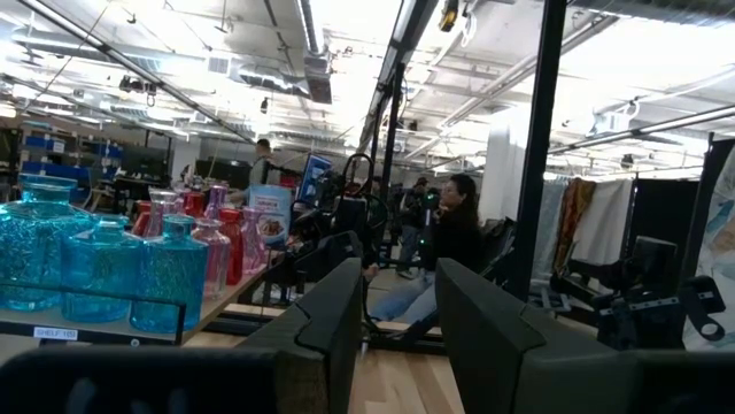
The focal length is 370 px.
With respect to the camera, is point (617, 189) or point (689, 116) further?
point (689, 116)

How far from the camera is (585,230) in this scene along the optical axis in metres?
2.627

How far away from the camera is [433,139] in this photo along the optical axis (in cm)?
417.1

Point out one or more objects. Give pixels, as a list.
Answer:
- table (244, 294)

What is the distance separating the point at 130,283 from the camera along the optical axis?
35.4 cm

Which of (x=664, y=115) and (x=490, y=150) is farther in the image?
(x=490, y=150)

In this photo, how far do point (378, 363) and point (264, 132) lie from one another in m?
4.059

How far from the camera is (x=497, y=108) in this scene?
406.1 cm

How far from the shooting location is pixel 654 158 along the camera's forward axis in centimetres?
386.5

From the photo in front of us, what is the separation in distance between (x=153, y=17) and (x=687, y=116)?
16.124 feet

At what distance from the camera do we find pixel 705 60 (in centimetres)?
255.6

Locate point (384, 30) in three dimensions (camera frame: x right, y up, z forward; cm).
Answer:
(12.0, 151.0, 311.2)

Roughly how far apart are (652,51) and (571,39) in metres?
0.618

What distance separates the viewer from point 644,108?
132.35 inches

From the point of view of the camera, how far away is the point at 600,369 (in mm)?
43

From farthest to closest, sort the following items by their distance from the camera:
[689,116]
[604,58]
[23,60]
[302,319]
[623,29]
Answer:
[23,60] → [689,116] → [604,58] → [623,29] → [302,319]

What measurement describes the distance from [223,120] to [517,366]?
4.625m

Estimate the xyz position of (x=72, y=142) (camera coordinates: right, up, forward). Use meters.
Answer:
(-3.268, 0.753, 4.047)
